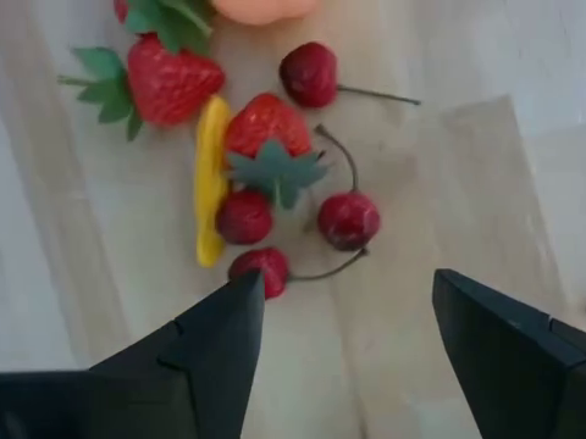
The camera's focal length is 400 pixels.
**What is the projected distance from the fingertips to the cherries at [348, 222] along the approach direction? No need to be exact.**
0.04 m

